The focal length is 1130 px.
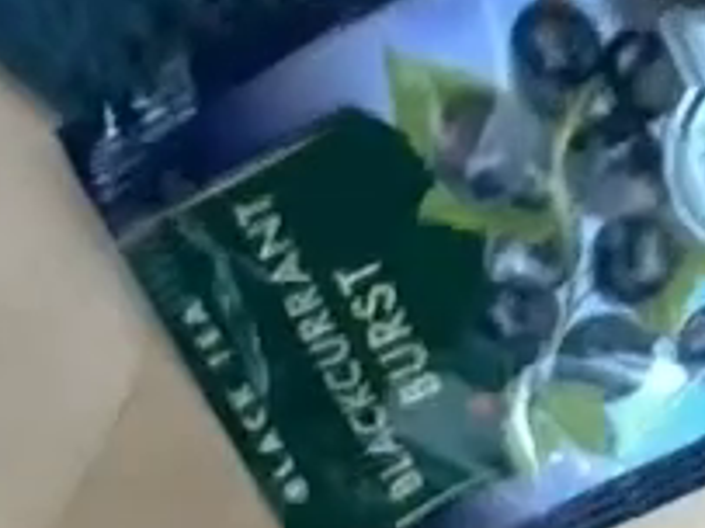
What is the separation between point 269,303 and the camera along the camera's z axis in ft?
0.354

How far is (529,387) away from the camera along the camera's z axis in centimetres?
11.3

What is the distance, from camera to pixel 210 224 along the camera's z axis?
0.106m

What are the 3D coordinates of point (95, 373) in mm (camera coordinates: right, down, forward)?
(-25, 10, 105)

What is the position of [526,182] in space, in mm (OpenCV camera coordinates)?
(16, -7, 109)

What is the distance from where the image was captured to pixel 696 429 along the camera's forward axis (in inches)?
4.64

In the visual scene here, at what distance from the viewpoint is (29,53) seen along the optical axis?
4.05 inches

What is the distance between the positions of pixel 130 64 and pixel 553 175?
0.134 feet

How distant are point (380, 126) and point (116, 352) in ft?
0.107

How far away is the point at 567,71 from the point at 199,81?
34 millimetres

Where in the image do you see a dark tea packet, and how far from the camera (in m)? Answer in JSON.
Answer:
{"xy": [546, 241], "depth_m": 0.110}

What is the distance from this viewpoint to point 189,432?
108mm

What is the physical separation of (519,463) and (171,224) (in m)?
0.042

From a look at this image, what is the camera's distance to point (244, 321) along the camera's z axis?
0.354 feet

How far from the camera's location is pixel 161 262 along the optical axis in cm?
10.6
